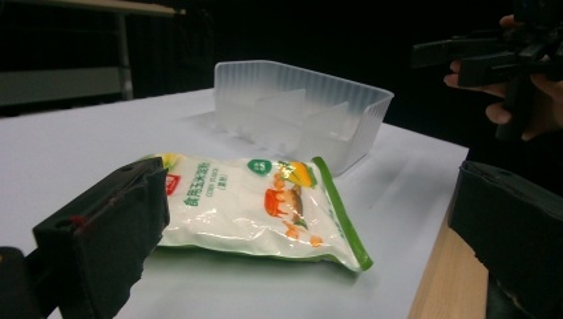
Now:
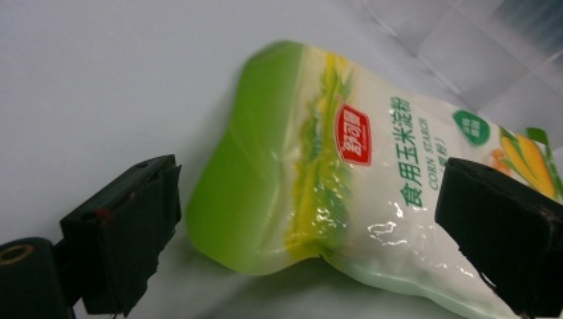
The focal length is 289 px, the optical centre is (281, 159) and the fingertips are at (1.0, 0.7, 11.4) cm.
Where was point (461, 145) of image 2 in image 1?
[244, 175]
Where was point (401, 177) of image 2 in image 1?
[187, 195]
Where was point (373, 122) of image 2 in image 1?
[182, 177]
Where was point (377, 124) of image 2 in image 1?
[184, 177]
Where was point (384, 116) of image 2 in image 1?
[190, 173]
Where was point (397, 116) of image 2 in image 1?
[199, 171]
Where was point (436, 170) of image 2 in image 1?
[213, 188]
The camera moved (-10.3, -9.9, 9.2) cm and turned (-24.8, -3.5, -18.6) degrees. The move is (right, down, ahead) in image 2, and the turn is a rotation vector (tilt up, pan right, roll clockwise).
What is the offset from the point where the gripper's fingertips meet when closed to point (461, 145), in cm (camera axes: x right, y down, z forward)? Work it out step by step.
Match in image 1: (244, 175)
Lens distortion: small
Without the rotation = (244, 175) rotated by (24.8, 3.5, 18.6) degrees = (278, 36)
Shift in x = 278 − 461 = -183 px
Pixels from centre = 278 − 281 = -3 px
Depth = (focal length × move right − pixels from centre × move ahead) ÷ shift = (289 × (-10.3) − (-3) × 9.2) ÷ (-183) = (-2976.7 − (-27.6)) ÷ (-183) = -2949.1 ÷ (-183) = 16.1 cm
Right of the camera = (x − centre x) × depth ÷ focal length = (461 − 281) × 16.1 ÷ 289 = 10.0 cm
Down from the camera = (y − centre y) × depth ÷ focal length = (145 − 159) × 16.1 ÷ 289 = -0.8 cm
From the fingertips = (right, down, depth) − fingertips = (10.0, -0.8, 16.1) − (1.0, 0.7, 11.4) = (9.0, -1.5, 4.7) cm
Would closing now pinch that exact spot? no
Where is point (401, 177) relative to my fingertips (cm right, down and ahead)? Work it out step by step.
Match in image 1: (187, 195)
Lens distortion: small
Without the rotation = (187, 195) rotated by (24.8, 3.5, 18.6) degrees = (215, 38)
Shift in x = 215 − 401 = -186 px
Pixels from centre = 215 − 281 = -66 px
Depth = (focal length × move right − pixels from centre × move ahead) ÷ shift = (289 × (-10.3) − (-66) × 9.2) ÷ (-186) = (-2976.7 − (-607.2)) ÷ (-186) = -2369.5 ÷ (-186) = 12.7 cm
Right of the camera = (x − centre x) × depth ÷ focal length = (401 − 281) × 12.7 ÷ 289 = 5.3 cm
Down from the camera = (y − centre y) × depth ÷ focal length = (177 − 159) × 12.7 ÷ 289 = 0.8 cm
From the fingertips = (right, down, depth) − fingertips = (5.3, 0.8, 12.7) − (1.0, 0.7, 11.4) = (4.3, 0.1, 1.3) cm
Would closing now pinch that exact spot? maybe
